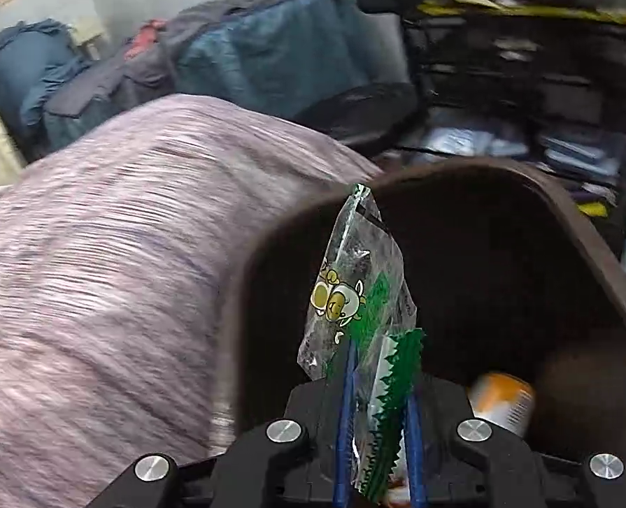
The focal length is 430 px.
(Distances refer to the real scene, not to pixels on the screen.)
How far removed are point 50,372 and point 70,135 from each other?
166.2 cm

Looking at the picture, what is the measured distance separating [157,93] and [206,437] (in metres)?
0.80

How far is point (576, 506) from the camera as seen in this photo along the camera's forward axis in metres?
0.06

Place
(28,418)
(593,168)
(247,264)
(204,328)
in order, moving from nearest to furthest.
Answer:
(28,418)
(204,328)
(247,264)
(593,168)

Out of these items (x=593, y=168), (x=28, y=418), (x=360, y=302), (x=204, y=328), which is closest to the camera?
(x=360, y=302)

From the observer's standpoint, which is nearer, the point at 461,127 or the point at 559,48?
the point at 559,48

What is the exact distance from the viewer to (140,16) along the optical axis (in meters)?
2.07

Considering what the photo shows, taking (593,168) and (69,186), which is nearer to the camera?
(69,186)

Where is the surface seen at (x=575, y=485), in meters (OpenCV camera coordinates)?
(0.049, 0.046, 0.063)

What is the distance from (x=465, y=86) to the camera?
56.7 cm

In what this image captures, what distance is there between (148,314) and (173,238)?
52 millimetres

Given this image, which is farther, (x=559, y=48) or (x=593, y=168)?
(x=593, y=168)

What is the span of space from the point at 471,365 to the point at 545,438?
0.360ft

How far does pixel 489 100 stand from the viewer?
55.3cm

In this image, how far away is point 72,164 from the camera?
1.361 feet

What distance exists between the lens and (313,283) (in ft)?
1.02

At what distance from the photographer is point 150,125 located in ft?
1.21

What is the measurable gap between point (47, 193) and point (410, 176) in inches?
14.77

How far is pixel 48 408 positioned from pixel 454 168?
27.9 centimetres

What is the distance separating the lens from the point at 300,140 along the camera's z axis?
0.39m

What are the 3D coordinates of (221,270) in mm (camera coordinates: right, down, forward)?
(-57, 10, 264)

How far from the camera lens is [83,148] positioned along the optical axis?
1.425 ft

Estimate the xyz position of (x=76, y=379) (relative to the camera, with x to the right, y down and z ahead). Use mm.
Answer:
(-120, 62, 186)
